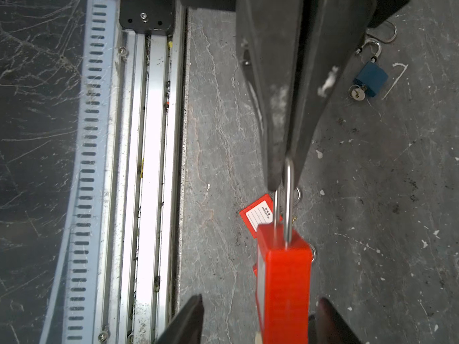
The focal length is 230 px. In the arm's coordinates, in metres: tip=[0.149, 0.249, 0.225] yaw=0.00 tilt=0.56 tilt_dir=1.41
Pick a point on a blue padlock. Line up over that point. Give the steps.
Blue padlock: at (372, 76)
Spot straight below the gripper: (255, 300)
Gap right in the picture ~ 0.190 m
Gap up in the picture ~ 0.210 m
Picture right, in the arm's axes = (cos(yaw), sin(yaw)) = (cos(0.00), sin(0.00)) = (1.000, 0.000)
Picture up, in the arm's axes = (-sin(yaw), cos(yaw)) = (0.000, 1.000)
Move = gap right * picture right + gap up * picture up = 0.190 * (1.000, 0.000) + 0.210 * (0.000, 1.000) = (0.190, 0.210) m
Target = tip + move = (0.149, 0.249) + (0.190, 0.210) = (0.339, 0.459) m
Distance to move = sqrt(0.190**2 + 0.210**2) = 0.283 m
Lined up to begin with (within 0.02 m)? 0.283 >= 0.02, so no
